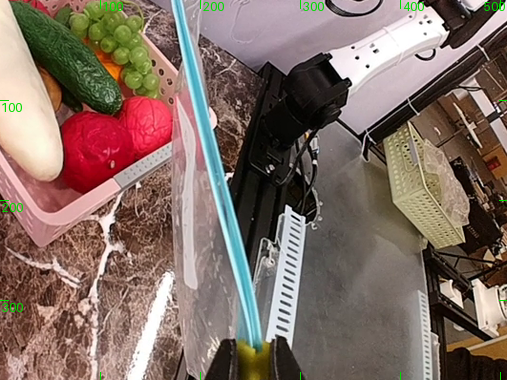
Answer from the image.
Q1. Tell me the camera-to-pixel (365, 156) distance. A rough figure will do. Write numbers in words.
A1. Seventy-one centimetres

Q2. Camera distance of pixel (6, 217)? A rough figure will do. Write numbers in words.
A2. Twenty-three centimetres

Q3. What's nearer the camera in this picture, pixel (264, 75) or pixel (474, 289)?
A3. Pixel (264, 75)

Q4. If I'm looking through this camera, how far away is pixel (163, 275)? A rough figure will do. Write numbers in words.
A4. Thirty centimetres

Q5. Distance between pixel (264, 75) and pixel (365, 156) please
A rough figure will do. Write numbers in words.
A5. Twenty-nine centimetres

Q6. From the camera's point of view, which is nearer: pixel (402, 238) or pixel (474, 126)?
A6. Pixel (402, 238)

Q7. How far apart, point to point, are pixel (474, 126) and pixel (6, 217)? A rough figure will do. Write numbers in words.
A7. Four hundred sixty-eight centimetres

